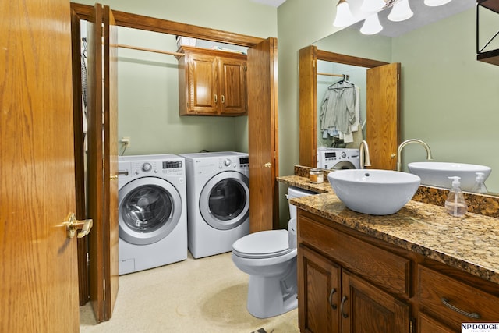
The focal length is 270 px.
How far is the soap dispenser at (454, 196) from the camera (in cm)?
117.5
